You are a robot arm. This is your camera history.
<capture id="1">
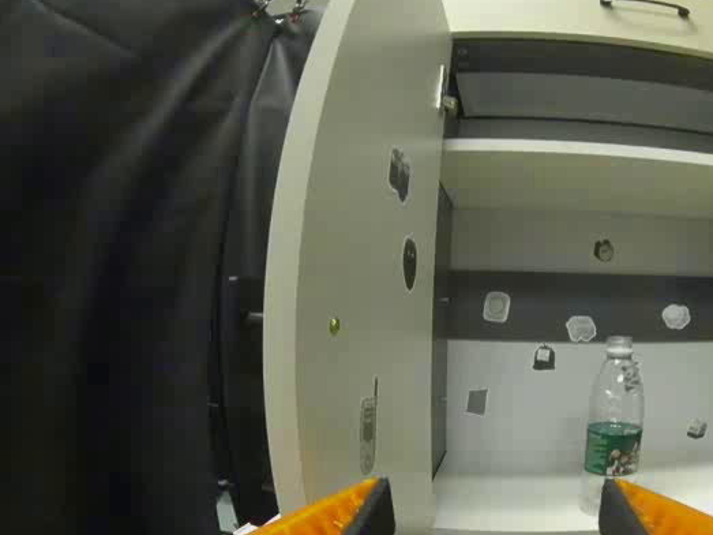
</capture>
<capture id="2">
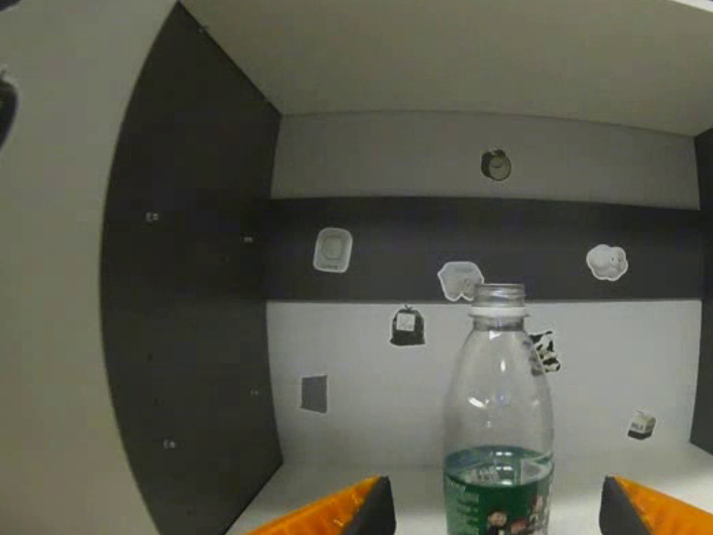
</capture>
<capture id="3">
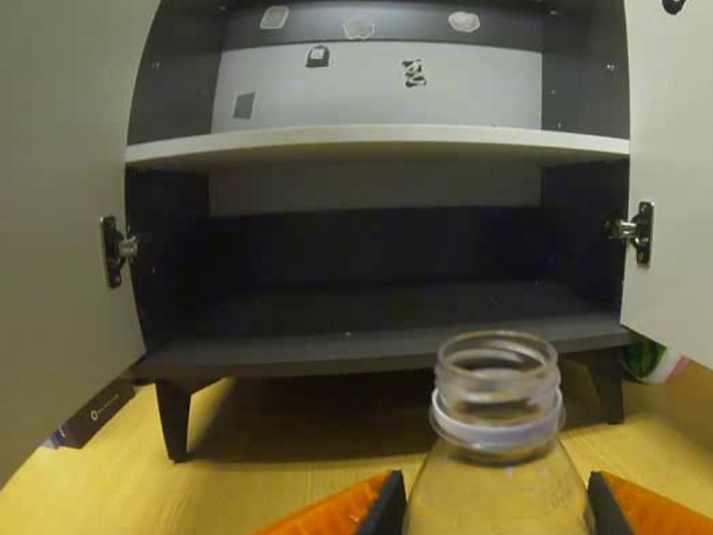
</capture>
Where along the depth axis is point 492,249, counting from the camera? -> Roughly 23.7 inches
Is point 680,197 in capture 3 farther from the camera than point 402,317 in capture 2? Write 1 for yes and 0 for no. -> 0
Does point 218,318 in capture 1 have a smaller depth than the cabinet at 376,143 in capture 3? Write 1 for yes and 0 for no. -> 0
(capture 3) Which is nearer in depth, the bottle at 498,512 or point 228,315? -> The bottle at 498,512
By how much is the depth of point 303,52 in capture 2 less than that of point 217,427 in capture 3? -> 5.0 inches
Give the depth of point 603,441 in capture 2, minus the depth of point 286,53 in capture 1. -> -19.5 inches
